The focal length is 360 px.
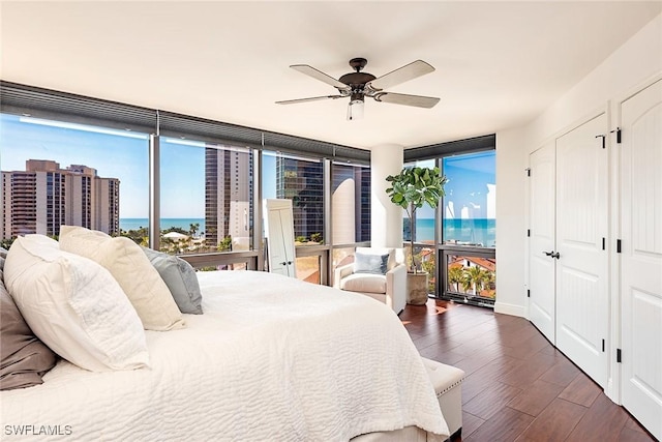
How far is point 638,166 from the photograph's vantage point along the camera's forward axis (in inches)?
87.7

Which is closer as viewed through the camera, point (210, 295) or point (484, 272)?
point (210, 295)

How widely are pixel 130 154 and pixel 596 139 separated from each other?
4.20 m

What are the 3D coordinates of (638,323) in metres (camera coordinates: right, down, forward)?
(1.91, 0.63, 2.22)

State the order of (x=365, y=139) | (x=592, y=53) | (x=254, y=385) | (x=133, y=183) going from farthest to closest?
1. (x=365, y=139)
2. (x=133, y=183)
3. (x=592, y=53)
4. (x=254, y=385)

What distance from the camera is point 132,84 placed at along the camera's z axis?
301 cm

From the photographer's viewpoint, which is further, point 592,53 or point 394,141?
point 394,141

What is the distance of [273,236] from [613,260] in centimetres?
344

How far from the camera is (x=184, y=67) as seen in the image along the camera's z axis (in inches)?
106

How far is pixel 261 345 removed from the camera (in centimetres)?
138

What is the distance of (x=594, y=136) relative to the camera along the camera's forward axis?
2.78 metres

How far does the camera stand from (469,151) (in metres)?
5.18

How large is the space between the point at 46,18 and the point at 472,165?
5.01 m

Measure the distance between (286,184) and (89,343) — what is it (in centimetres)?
409

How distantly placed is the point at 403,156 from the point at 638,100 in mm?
3833

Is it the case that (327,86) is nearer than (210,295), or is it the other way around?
(210,295)

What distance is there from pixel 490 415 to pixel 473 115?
9.80ft

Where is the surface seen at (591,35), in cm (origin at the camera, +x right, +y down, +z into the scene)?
(163, -116, 225)

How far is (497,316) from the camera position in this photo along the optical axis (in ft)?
15.0

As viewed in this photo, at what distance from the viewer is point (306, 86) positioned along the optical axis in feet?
10.1

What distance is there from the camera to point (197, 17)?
6.66 ft

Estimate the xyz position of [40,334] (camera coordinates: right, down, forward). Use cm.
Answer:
(-88, 34, 108)

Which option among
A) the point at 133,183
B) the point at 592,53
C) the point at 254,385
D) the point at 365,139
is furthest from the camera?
the point at 365,139
